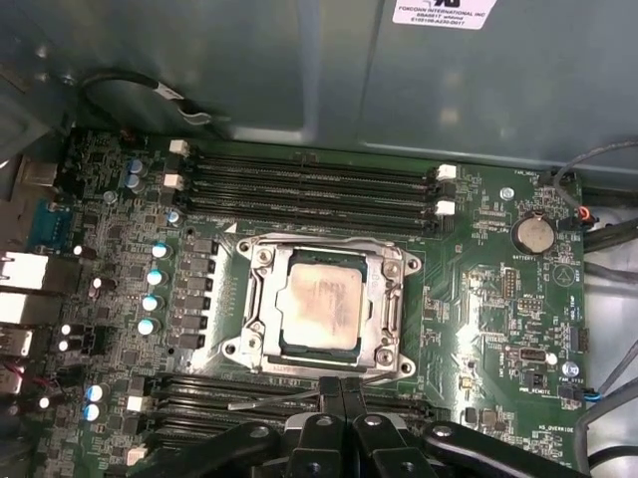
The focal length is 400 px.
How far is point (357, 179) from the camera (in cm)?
22.9
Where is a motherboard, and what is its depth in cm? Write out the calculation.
Position in the image: (246, 273)
Edge pixels: (56, 305), (582, 291)
Apparent size = √((582 - 56)² + (305 - 291)²) = 526 px
Physical size ≈ 28.9 cm
Distance from the camera = focal length · physical size / apparent size = 400 · 28.9 / 526 = 22.0 cm
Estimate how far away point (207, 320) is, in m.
0.214
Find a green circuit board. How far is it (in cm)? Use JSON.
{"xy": [483, 303], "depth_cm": 21.6}
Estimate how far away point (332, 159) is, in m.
0.231
